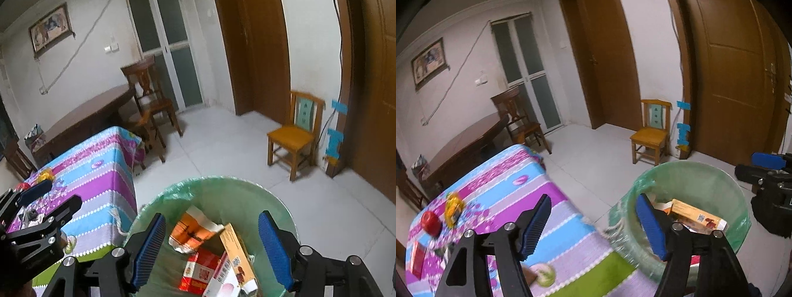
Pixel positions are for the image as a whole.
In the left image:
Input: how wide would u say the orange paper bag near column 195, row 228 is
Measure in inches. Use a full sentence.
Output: The real width of the orange paper bag near column 195, row 228 is roughly 2.4 inches.
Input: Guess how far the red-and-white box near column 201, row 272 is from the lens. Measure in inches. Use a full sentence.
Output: Looking through the camera, the red-and-white box near column 201, row 272 is about 10.9 inches away.
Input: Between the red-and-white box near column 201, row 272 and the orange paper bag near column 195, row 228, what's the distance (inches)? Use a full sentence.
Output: The 3D distance between the red-and-white box near column 201, row 272 and the orange paper bag near column 195, row 228 comes to 3.2 inches.
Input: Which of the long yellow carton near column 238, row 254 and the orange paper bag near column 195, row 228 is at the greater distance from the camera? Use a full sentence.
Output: Of the long yellow carton near column 238, row 254 and the orange paper bag near column 195, row 228, the one sitting further away is the orange paper bag.
